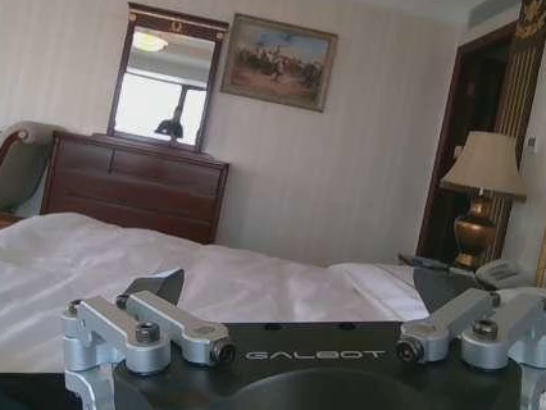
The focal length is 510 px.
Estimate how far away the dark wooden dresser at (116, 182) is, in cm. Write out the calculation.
Actual size: about 107.9 cm
Opposite edges: (50, 170), (220, 201)
Apparent size = sqrt((220 - 50)^2 + (201 - 170)^2) = 173 px
Distance = focal length * actual size / apparent size = 510 * 107.9 / 173 = 318.1 cm
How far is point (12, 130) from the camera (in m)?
2.90
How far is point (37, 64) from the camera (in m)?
3.54
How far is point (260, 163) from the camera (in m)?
3.69
